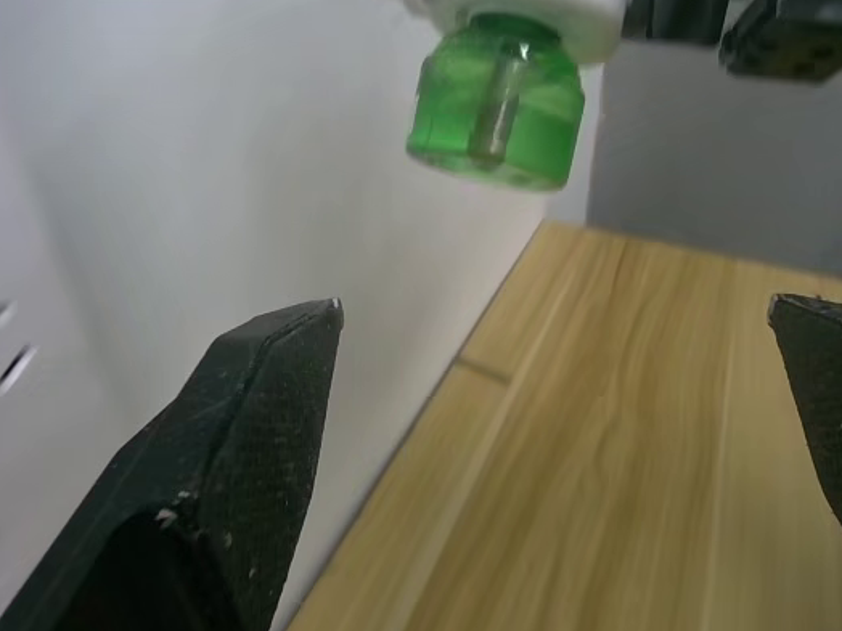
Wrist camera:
Edge to edge, the green bottle spans 0.036 m.
The camera depth at the green bottle is 0.130 m.
